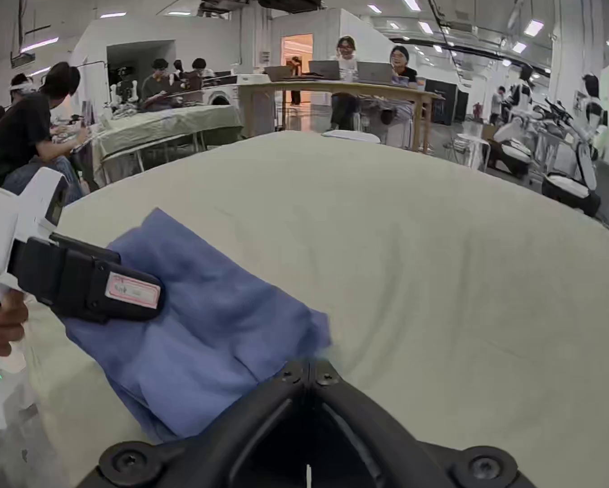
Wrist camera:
pixel (124,310) observed depth (inches): 6.3
proximity winner pixel (135,83) vs pixel (141,374): pixel (141,374)
pixel (479,429) camera range (inches): 5.7
pixel (437,413) distance from lens (inches): 6.5
pixel (220,346) vs pixel (248,47) nearer: pixel (220,346)
